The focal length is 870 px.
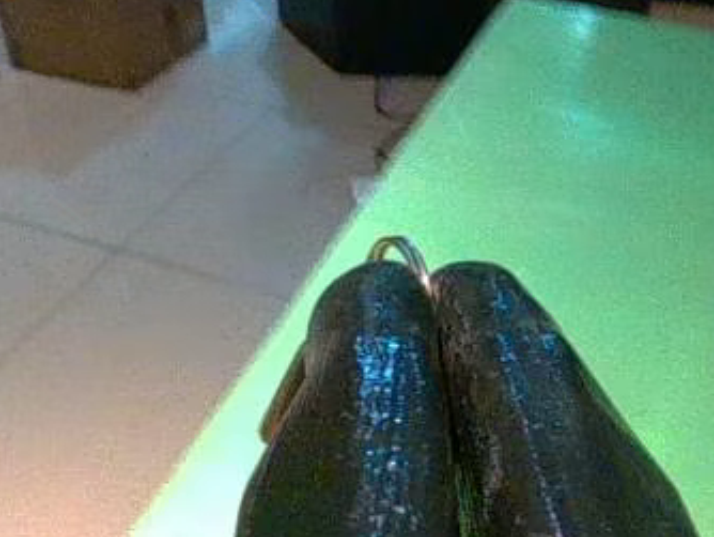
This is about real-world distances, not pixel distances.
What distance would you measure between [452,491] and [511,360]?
1.3cm

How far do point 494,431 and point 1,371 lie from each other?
44.25 inches

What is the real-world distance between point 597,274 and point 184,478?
230mm

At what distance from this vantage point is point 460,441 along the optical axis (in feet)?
0.23

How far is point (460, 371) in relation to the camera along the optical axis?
7.4cm

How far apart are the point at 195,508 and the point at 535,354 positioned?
0.29 meters

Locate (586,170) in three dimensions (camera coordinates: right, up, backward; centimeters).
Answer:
(13.9, 5.9, -52.3)

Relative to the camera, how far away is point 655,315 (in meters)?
0.42

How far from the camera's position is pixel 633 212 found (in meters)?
0.49

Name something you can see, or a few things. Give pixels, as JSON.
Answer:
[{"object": "small metal ring", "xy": [398, 249]}]

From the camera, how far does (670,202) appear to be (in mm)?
496

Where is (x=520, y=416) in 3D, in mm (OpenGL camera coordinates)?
(12, -11, -66)

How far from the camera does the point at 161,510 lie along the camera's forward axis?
0.33m

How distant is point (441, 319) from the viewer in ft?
0.27

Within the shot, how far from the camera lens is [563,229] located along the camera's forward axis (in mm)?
475
